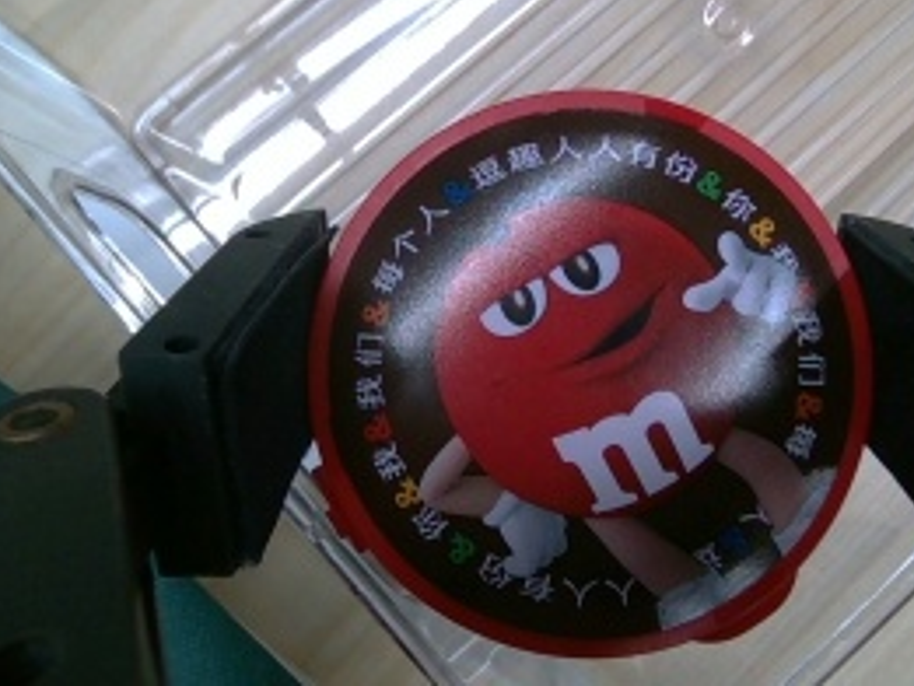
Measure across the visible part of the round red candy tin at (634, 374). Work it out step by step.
Physical span ≈ 6.3 cm
Endpoints: (313, 374), (870, 374)
Apparent span = 870 − 313 = 557 px
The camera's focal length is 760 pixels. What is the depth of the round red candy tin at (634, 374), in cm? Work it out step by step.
Distance from the camera = focal length × physical span ÷ apparent span = 760 × 6.3 ÷ 557 = 8.6 cm
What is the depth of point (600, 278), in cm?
8.6
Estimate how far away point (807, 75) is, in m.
0.19
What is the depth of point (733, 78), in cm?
18.7
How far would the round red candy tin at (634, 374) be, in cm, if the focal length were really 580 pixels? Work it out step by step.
Distance from the camera = focal length × physical span ÷ apparent span = 580 × 6.3 ÷ 557 = 6.6 cm
